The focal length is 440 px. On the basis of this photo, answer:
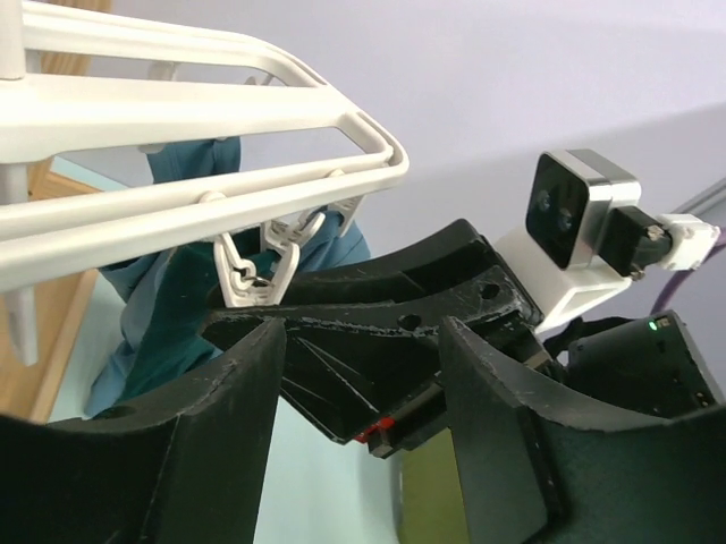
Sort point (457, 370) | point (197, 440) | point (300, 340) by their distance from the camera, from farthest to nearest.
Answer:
point (300, 340) > point (457, 370) > point (197, 440)

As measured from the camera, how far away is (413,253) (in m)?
0.209

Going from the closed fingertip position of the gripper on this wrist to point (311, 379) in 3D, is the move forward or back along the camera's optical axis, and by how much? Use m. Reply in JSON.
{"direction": "forward", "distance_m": 0.040}

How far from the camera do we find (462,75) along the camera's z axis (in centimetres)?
65.9

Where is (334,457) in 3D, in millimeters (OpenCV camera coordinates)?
(-40, 280, 711)

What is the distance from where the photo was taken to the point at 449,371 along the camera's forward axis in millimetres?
142

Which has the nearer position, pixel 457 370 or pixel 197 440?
pixel 197 440

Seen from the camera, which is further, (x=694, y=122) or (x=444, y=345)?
(x=694, y=122)

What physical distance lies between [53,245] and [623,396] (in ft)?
0.780

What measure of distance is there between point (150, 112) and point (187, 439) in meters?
0.123

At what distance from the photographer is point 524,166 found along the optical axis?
78.8 cm

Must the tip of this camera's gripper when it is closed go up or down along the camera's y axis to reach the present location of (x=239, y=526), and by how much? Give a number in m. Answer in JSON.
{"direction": "down", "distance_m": 0.039}

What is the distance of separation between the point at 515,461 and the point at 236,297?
13.2cm

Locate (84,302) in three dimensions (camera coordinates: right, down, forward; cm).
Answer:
(-34.9, 3.1, 58.4)

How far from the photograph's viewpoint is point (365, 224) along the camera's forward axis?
850 mm

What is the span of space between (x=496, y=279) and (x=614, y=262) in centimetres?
4.7

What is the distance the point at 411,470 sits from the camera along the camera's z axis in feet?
2.540

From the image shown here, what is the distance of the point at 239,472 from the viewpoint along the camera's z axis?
104 mm

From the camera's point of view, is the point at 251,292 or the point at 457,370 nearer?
the point at 457,370

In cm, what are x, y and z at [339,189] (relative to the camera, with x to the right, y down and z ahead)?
(-0.8, -3.6, 18.7)

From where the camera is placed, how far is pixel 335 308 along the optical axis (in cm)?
17.7

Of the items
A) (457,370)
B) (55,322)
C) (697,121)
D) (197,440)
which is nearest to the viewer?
(197,440)

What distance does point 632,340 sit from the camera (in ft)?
0.727

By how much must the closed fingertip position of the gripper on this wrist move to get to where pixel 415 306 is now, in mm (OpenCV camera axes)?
(24, -6, 30)

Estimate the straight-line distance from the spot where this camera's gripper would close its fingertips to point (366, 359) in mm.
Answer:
40

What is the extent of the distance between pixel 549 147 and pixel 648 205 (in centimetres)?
29.0

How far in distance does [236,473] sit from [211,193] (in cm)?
8.9
